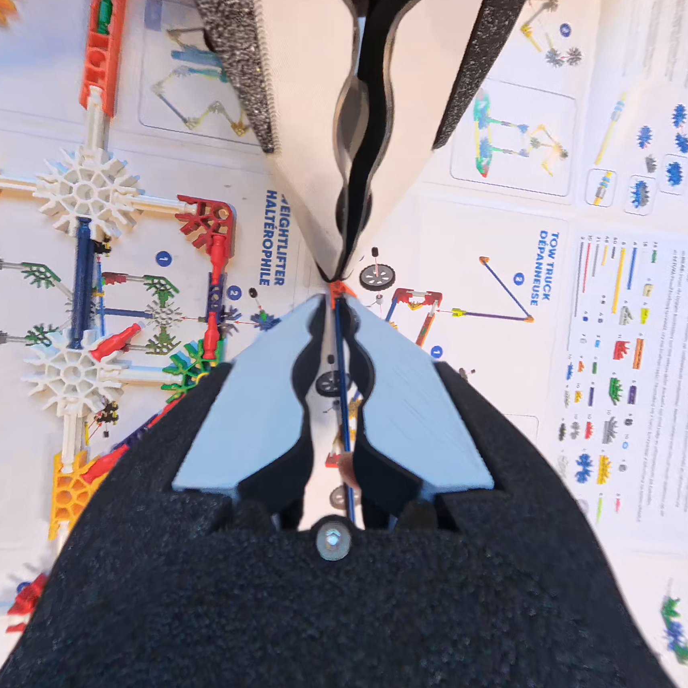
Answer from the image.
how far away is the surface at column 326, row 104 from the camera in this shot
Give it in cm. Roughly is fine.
9
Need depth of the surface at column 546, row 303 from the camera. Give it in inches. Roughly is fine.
7
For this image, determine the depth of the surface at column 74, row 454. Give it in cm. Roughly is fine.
14
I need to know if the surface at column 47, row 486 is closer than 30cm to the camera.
Yes
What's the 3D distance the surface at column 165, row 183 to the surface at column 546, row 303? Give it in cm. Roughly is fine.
20
